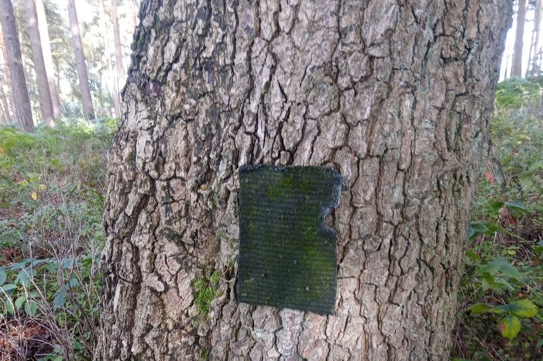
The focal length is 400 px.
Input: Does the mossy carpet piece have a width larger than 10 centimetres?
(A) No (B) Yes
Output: (B) Yes
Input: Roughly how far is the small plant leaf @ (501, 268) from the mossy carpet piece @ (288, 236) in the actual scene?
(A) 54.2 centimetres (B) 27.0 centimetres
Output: (A) 54.2 centimetres
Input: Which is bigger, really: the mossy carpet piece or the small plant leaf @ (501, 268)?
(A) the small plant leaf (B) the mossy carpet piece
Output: (B) the mossy carpet piece
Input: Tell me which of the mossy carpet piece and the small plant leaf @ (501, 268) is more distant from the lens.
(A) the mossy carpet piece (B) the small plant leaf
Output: (B) the small plant leaf
